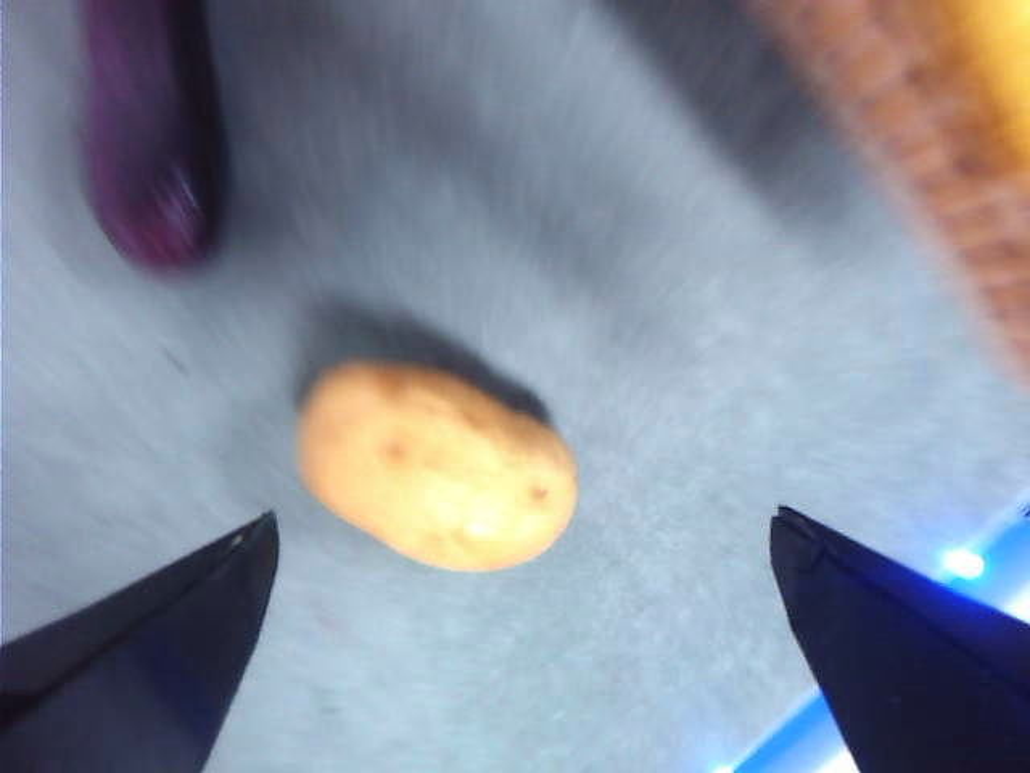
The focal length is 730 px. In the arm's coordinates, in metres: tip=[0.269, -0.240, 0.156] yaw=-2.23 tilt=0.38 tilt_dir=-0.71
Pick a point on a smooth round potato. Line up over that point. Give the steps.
Smooth round potato: at (436, 467)
Spot straight below the gripper: (522, 481)
Offset right in the picture ≈ -0.026 m
Offset up in the picture ≈ 0.005 m
Picture right, in the arm's axes = (cos(yaw), sin(yaw)) = (cos(-2.23), sin(-2.23)) = (-0.612, -0.790)
Picture up, in the arm's axes = (-sin(yaw), cos(yaw)) = (0.790, -0.612)
Move = offset right × picture right + offset up × picture up = -0.026 × (-0.612, -0.790) + 0.005 × (0.790, -0.612) = (0.020, 0.017) m
Goal = tip + move = (0.269, -0.240) + (0.020, 0.017) = (0.289, -0.223) m
Length of the move = √(0.020² + 0.017²) = 0.026 m
Lined up to begin with (within 0.02 m)? 0.026 ≥ 0.02, so no
